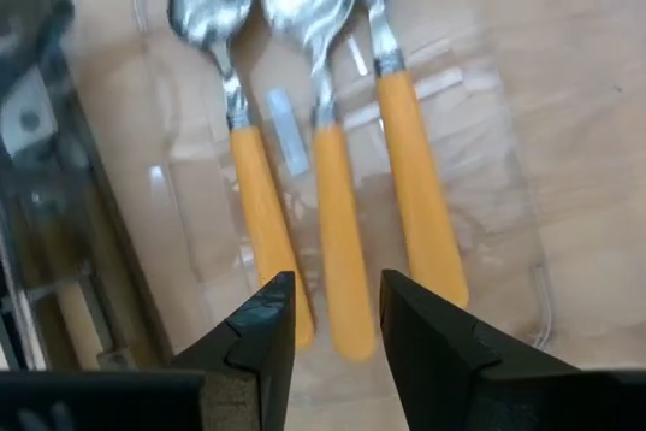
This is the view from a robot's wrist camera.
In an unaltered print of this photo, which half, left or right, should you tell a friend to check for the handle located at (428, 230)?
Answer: right
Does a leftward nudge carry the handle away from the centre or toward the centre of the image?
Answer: toward the centre
